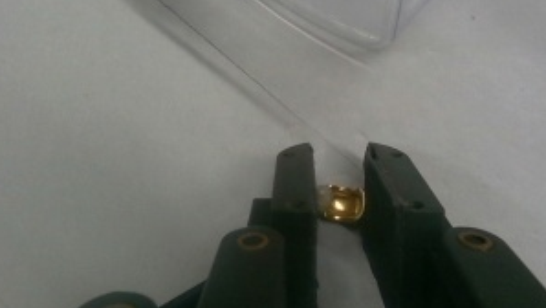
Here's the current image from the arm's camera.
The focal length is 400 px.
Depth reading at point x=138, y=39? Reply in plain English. Depth: 12.7 cm.
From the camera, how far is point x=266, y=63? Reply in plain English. Roughly 12.1 cm.
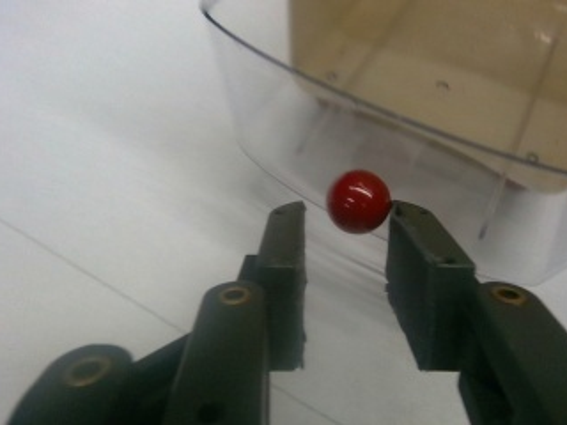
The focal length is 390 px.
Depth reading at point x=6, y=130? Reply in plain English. Depth: 20.1 cm.
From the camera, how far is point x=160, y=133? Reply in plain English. Roughly 19.3 cm.
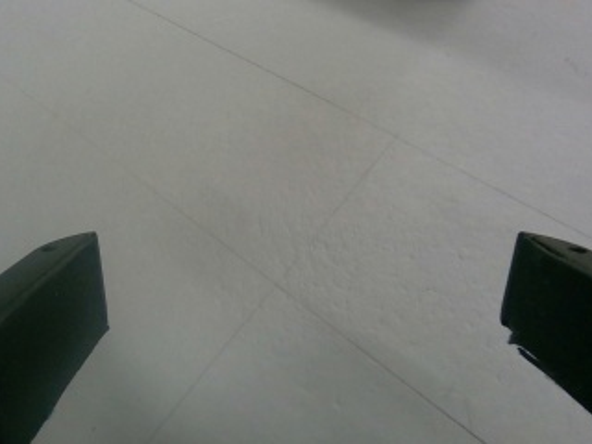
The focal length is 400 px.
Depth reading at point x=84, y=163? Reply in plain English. Depth: 20.5 cm.
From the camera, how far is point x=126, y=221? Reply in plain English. Roughly 18.9 cm.
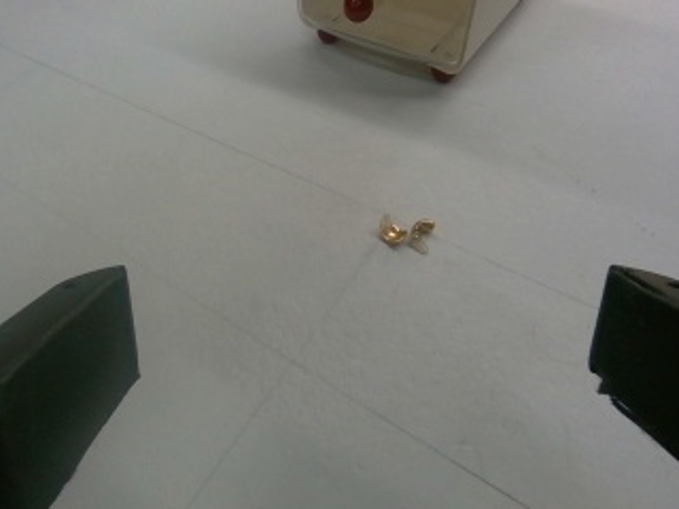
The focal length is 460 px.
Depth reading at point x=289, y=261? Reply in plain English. Depth: 23.0 cm.
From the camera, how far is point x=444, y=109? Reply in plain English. Roughly 29.2 cm.
